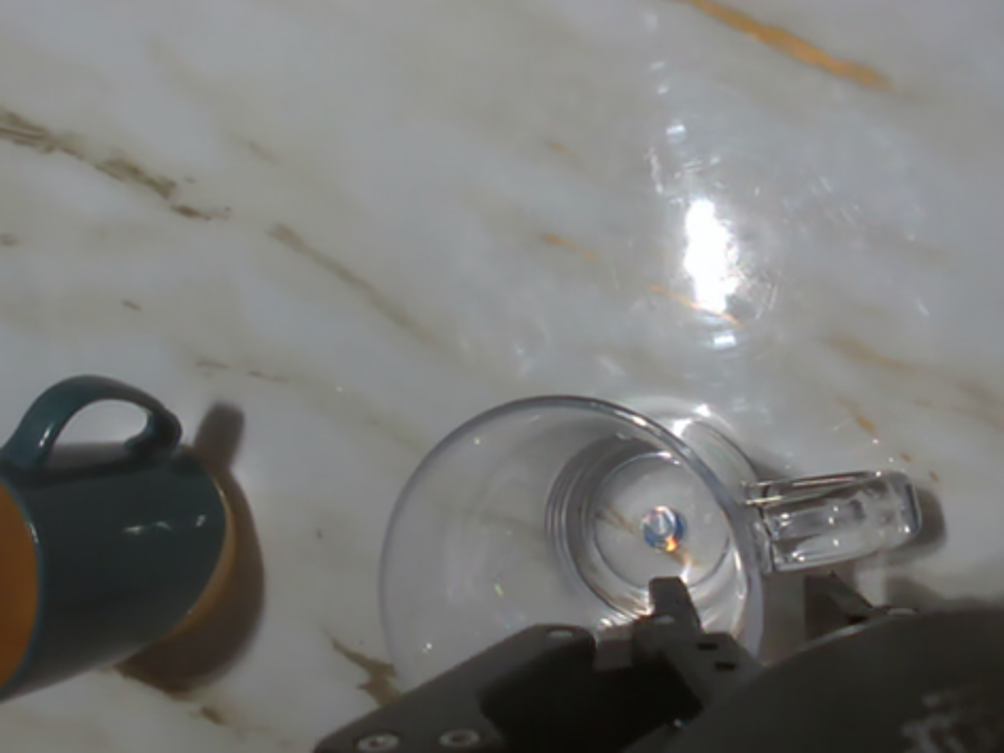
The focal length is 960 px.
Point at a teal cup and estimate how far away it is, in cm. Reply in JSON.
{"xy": [64, 539], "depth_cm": 30.0}
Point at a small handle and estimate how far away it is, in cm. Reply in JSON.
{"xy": [839, 517], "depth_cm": 31.2}
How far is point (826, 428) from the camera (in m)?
0.331
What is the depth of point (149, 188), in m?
0.406
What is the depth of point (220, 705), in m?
0.394
